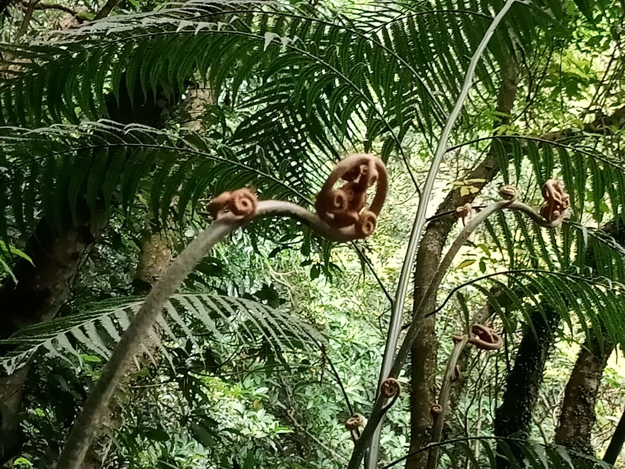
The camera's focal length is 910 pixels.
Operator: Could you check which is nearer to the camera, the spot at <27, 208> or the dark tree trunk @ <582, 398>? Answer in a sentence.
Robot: Comparing the spot at <27, 208> and the dark tree trunk @ <582, 398>, the smaller distance from the camera belongs to the spot at <27, 208>.
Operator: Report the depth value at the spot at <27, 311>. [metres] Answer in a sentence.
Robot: From the viewpoint of this photo, the spot at <27, 311> is 3.02 m away.
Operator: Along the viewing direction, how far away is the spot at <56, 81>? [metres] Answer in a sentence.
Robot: The distance from the camera to the spot at <56, 81> is 2.67 m.
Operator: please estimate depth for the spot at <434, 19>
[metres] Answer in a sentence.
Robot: In camera coordinates, the spot at <434, 19> has a depth of 2.83 m.
